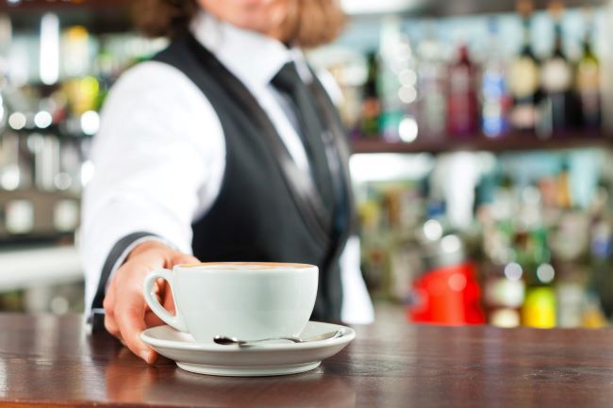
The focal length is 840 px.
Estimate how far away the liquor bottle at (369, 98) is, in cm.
253.5
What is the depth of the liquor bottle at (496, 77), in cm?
244.5
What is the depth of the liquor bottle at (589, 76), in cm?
240.6
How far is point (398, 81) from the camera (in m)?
2.543
